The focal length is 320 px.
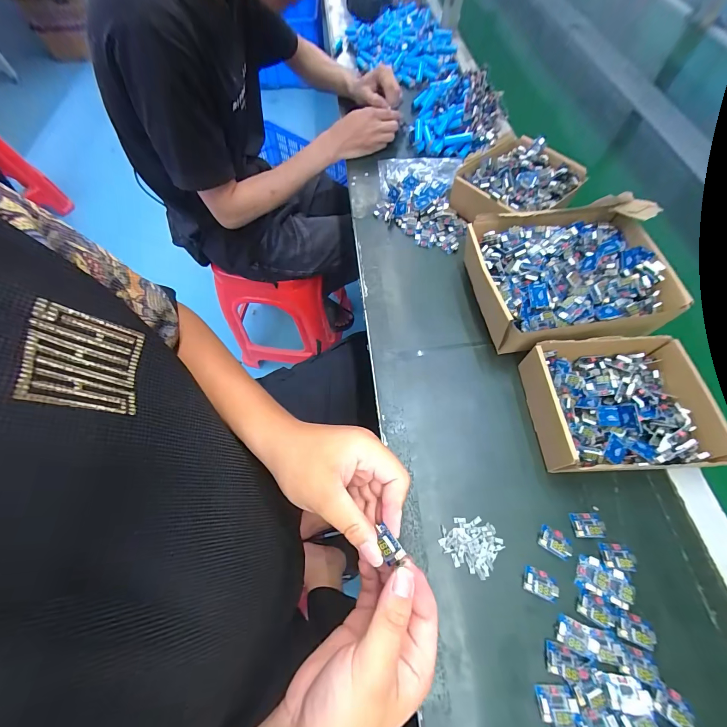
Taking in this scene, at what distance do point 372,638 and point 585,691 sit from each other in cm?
20.9

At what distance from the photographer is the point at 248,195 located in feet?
2.00

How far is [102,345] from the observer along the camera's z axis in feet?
0.71

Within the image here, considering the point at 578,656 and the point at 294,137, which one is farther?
the point at 294,137

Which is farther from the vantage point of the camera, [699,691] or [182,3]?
[182,3]

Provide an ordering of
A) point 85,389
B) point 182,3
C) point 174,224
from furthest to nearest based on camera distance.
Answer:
point 174,224 > point 182,3 > point 85,389

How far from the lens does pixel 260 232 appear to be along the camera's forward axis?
0.76 m

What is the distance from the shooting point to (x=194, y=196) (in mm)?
599

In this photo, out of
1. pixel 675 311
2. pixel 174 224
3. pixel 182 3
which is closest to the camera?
pixel 675 311

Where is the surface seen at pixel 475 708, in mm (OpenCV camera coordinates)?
(94, 292, 271)

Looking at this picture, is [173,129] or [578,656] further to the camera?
[173,129]

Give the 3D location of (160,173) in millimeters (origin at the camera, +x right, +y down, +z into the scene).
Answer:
(-379, -354, 596)

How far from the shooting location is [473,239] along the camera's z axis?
0.44 m

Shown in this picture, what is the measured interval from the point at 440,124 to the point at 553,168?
0.24m

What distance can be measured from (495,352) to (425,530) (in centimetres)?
23.8

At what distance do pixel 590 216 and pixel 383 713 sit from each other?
0.58m

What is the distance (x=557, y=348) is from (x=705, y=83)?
1730 mm

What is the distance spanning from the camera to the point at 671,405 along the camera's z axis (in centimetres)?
35.2

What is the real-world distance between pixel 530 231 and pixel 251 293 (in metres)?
0.76

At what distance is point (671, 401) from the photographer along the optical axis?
35.7 centimetres

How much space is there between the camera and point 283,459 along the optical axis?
0.849ft

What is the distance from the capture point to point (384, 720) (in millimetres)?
207

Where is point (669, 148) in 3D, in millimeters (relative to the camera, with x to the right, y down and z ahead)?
(1342, -940, 1400)
